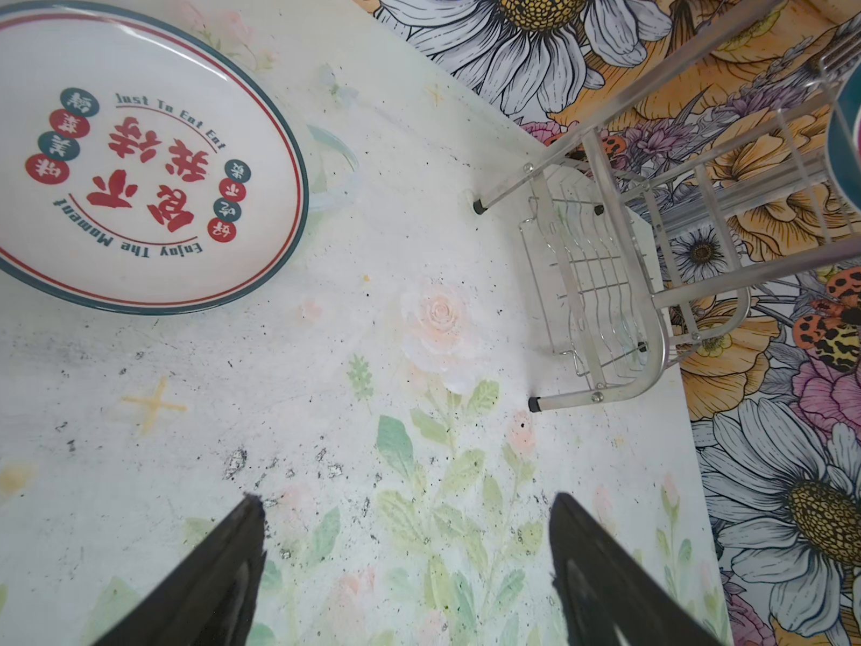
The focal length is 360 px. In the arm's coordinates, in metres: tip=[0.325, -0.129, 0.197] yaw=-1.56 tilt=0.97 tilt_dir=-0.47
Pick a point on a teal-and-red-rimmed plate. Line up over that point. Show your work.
Teal-and-red-rimmed plate: at (105, 155)
Going straight down, the gripper lands at: (249, 483)
Error right in the image ~ -0.115 m
Error up in the image ~ 0.186 m
Image right, in the arm's axes = (cos(yaw), sin(yaw)) = (cos(-1.56), sin(-1.56)) = (0.011, -1.000)
Image up, in the arm's axes = (-sin(yaw), cos(yaw)) = (1.000, 0.011)
Move = error right * image right + error up * image up = -0.115 * (0.011, -1.000) + 0.186 * (1.000, 0.011) = (0.185, 0.117) m
New position = tip + move = (0.325, -0.129) + (0.185, 0.117) = (0.510, -0.012) m
Distance to move = sqrt(0.185**2 + 0.117**2) = 0.219 m
Lined up already (within 0.02 m)? 0.219 >= 0.02, so no
